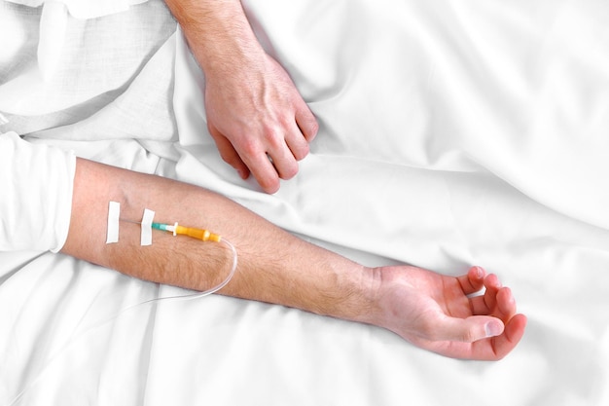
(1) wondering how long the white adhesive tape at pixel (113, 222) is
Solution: 43mm
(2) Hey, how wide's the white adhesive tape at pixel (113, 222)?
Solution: 10mm
